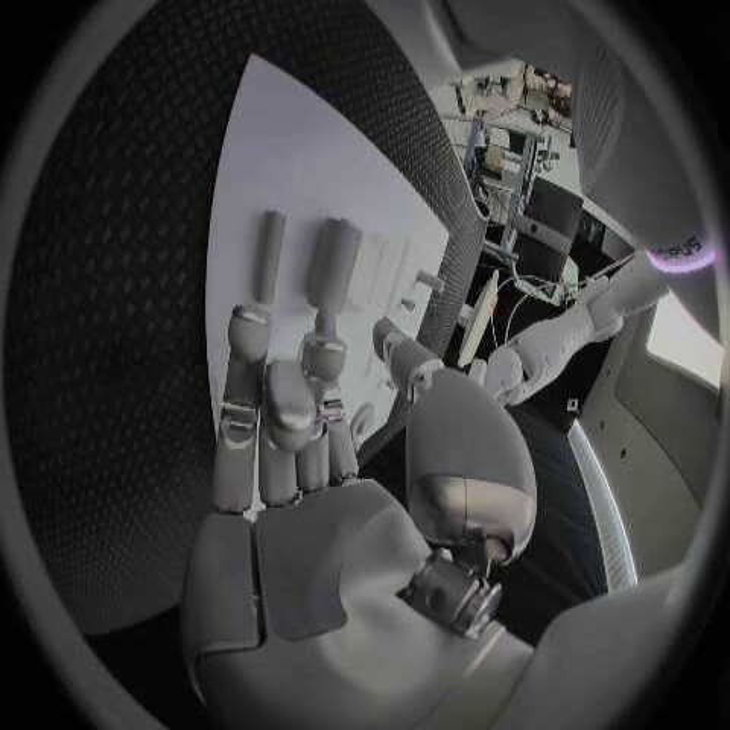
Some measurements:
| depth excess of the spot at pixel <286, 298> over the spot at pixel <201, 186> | 7.9 cm |
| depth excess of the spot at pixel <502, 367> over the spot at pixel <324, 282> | 22.2 cm |
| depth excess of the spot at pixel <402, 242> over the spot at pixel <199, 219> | 15.4 cm |
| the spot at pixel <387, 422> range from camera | 52.1 cm |
